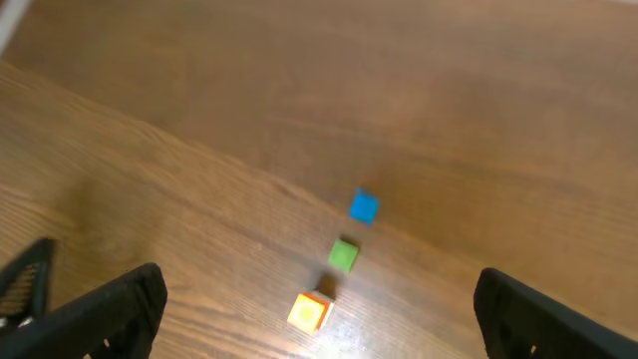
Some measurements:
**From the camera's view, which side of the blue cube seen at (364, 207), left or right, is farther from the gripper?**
right

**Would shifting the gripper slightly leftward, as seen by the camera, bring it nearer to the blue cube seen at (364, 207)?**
no

